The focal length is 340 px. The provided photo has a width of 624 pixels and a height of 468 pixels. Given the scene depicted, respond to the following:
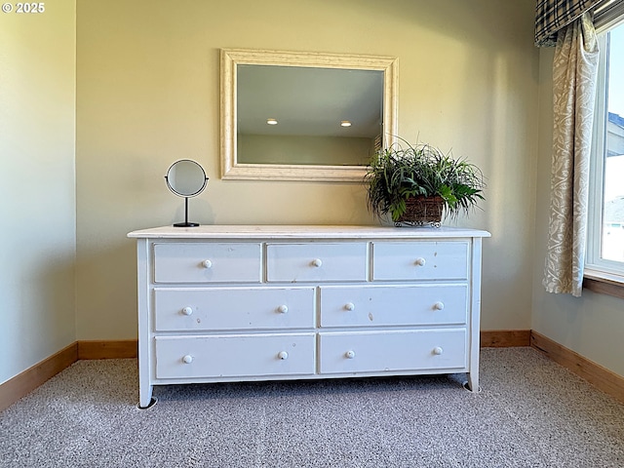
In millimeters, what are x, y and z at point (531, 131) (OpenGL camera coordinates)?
(1439, 673, -2242)

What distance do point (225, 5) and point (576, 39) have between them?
195 centimetres

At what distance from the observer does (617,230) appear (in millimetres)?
1763

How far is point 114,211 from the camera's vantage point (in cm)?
205

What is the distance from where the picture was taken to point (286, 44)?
2.09 metres

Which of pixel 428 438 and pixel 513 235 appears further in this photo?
pixel 513 235

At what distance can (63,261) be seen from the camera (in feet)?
6.42

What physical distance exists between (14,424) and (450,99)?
2806 mm

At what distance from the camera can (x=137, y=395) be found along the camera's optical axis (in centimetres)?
168

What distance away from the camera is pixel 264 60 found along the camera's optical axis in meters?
2.06

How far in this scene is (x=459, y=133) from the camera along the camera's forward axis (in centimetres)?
221

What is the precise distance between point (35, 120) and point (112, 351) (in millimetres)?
1353

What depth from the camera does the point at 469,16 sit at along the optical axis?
219 cm

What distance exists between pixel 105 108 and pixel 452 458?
96.4 inches

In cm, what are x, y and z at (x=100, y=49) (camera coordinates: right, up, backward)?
(-123, 108, -200)

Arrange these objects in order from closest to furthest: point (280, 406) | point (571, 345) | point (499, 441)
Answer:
1. point (499, 441)
2. point (280, 406)
3. point (571, 345)

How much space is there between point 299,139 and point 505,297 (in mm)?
1709

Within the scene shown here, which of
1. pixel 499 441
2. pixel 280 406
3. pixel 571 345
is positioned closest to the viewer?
pixel 499 441

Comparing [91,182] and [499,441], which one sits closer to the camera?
[499,441]

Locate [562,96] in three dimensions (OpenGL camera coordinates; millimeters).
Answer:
(1372, 757, -1880)

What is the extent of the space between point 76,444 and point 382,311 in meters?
1.36

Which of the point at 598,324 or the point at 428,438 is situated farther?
the point at 598,324

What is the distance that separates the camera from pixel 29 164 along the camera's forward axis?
170 centimetres
